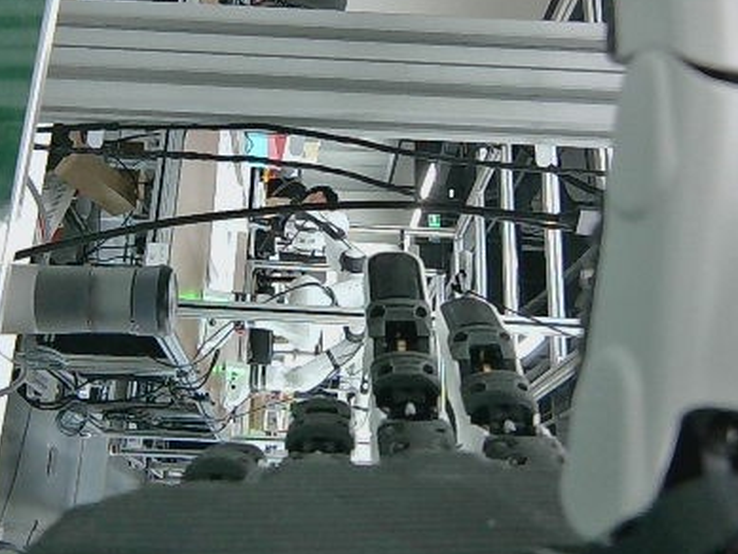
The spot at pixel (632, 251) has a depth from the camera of 7 centimetres.
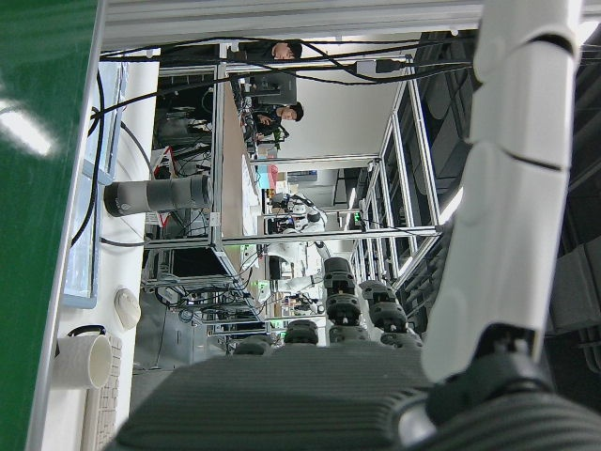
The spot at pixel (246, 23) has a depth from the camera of 52 centimetres.
